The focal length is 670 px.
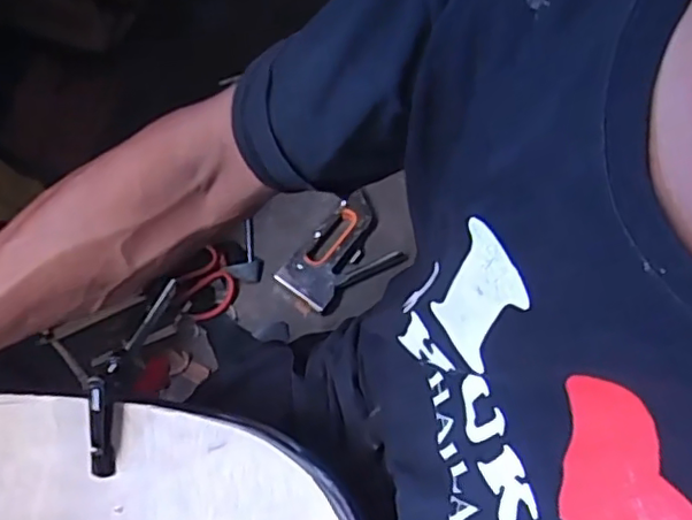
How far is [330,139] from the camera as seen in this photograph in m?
0.35

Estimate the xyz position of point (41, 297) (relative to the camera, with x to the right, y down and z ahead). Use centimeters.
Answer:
(-18.7, 2.3, 41.3)

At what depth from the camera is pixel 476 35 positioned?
0.918 feet

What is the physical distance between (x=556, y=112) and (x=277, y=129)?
15.6cm

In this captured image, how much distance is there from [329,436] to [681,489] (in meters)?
0.30

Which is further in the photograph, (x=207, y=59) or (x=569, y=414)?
(x=207, y=59)

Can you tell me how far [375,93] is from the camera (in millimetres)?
327

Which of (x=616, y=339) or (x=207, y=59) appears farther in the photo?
(x=207, y=59)

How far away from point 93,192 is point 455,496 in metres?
0.28

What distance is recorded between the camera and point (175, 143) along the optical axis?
395 mm

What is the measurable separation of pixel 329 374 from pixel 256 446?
112 mm

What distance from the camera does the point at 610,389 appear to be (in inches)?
10.51

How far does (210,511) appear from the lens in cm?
47.5

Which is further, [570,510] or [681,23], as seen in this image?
[570,510]

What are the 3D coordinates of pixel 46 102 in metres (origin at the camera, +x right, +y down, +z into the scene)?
(-0.450, -0.236, 1.011)

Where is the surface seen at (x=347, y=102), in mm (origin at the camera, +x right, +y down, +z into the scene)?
(1, -78, 336)

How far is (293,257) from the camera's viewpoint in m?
0.90

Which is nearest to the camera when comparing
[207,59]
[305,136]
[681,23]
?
[681,23]

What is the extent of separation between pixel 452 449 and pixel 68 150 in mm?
852

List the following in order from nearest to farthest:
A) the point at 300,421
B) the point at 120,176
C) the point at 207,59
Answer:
the point at 120,176 < the point at 300,421 < the point at 207,59

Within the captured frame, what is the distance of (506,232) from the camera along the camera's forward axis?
28.5 cm

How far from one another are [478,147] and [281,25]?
92.3 centimetres

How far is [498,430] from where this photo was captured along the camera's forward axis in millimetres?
369
